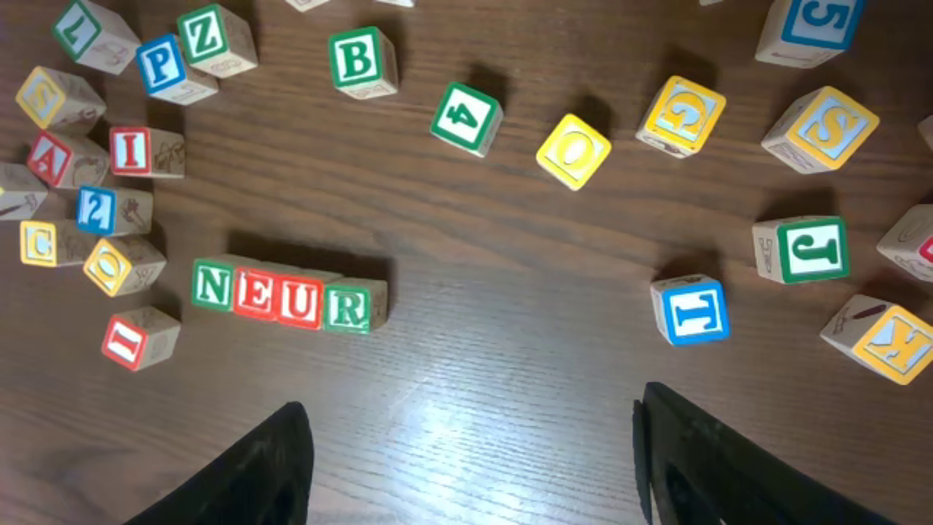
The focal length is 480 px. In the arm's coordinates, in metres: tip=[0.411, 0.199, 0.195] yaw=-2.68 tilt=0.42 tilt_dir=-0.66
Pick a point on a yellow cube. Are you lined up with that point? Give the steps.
Yellow cube: at (575, 150)
Spot straight below the gripper: (525, 301)
Gap right in the picture ≈ 0.027 m
Gap up in the picture ≈ 0.085 m
Picture right, in the arm's axes = (cos(yaw), sin(yaw)) = (cos(-2.68), sin(-2.68)) = (-0.895, -0.445)
Picture up, in the arm's axes = (-sin(yaw), cos(yaw)) = (0.445, -0.895)
Move = gap right × picture right + gap up × picture up = 0.027 × (-0.895, -0.445) + 0.085 × (0.445, -0.895) = (0.014, -0.088) m
New position = tip + move = (0.411, 0.199) + (0.014, -0.088) = (0.425, 0.111) m
Length of the move = √(0.014² + (-0.088)²) = 0.089 m
Lined up (within 0.02 m)? 0.089 ≥ 0.02, so no
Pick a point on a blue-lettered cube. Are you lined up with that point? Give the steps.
Blue-lettered cube: at (688, 298)
Spot straight below the gripper: (525, 301)
Gap right in the picture ≈ 0.086 m
Gap up in the picture ≈ 0.009 m
Picture right, in the arm's axes = (cos(yaw), sin(yaw)) = (cos(-2.68), sin(-2.68)) = (-0.895, -0.445)
Picture up, in the arm's axes = (-sin(yaw), cos(yaw)) = (0.445, -0.895)
Move = gap right × picture right + gap up × picture up = 0.086 × (-0.895, -0.445) + 0.009 × (0.445, -0.895) = (-0.073, -0.046) m
New position = tip + move = (0.411, 0.199) + (-0.073, -0.046) = (0.338, 0.153) m
Length of the move = √((-0.073)² + (-0.046)²) = 0.086 m
Lined up (within 0.02 m)? 0.086 ≥ 0.02, so no
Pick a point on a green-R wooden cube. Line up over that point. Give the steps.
Green-R wooden cube: at (468, 118)
Spot straight below the gripper: (525, 301)
Gap right in the picture ≈ -0.030 m
Gap up in the picture ≈ 0.103 m
Picture right, in the arm's axes = (cos(yaw), sin(yaw)) = (cos(-2.68), sin(-2.68)) = (-0.895, -0.445)
Picture up, in the arm's axes = (-sin(yaw), cos(yaw)) = (0.445, -0.895)
Move = gap right × picture right + gap up × picture up = -0.030 × (-0.895, -0.445) + 0.103 × (0.445, -0.895) = (0.073, -0.079) m
New position = tip + move = (0.411, 0.199) + (0.073, -0.079) = (0.484, 0.120) m
Length of the move = √(0.073² + (-0.079)²) = 0.108 m
Lined up before the move (within 0.02 m)? 0.108 ≥ 0.02, so no
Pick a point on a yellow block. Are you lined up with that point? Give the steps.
Yellow block: at (895, 344)
Spot straight below the gripper: (525, 301)
Gap right in the picture ≈ 0.181 m
Gap up in the picture ≈ -0.012 m
Picture right, in the arm's axes = (cos(yaw), sin(yaw)) = (cos(-2.68), sin(-2.68)) = (-0.895, -0.445)
Picture up, in the arm's axes = (-sin(yaw), cos(yaw)) = (0.445, -0.895)
Move = gap right × picture right + gap up × picture up = 0.181 × (-0.895, -0.445) + (-0.012) × (0.445, -0.895) = (-0.167, -0.070) m
New position = tip + move = (0.411, 0.199) + (-0.167, -0.070) = (0.244, 0.129) m
Length of the move = √((-0.167)² + (-0.070)²) = 0.181 m
Lined up (within 0.02 m)? 0.181 ≥ 0.02, so no
